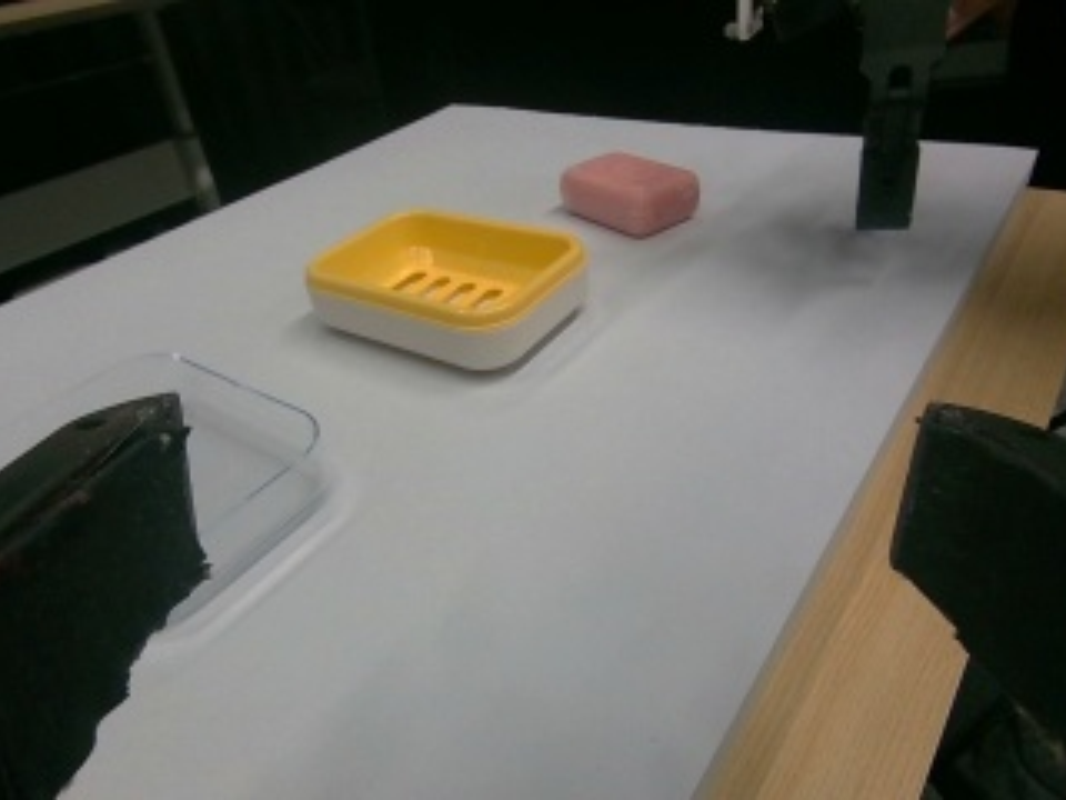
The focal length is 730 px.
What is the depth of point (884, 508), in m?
0.262
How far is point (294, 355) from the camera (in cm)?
38.0
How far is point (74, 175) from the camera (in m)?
1.831
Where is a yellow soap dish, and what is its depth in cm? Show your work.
Pixel: (414, 271)
Edges: (312, 267), (575, 309)
Apparent size = sqrt((575 - 312)^2 + (309 - 267)^2) = 266 px
Real size: about 13.9 cm
Depth = focal length * real size / apparent size = 730 * 13.9 / 266 = 38.1 cm
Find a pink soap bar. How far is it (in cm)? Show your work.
Pixel: (631, 191)
Edges: (565, 176), (690, 211)
Apparent size = sqrt((690 - 565)^2 + (211 - 176)^2) = 130 px
Real size: about 8.2 cm
Depth = focal length * real size / apparent size = 730 * 8.2 / 130 = 46.0 cm
